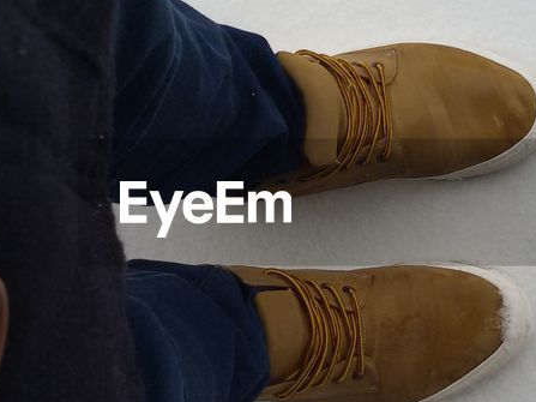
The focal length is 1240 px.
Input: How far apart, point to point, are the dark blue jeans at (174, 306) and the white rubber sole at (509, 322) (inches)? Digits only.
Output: 11.0
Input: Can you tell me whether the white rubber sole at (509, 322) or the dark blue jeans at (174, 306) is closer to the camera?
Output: dark blue jeans
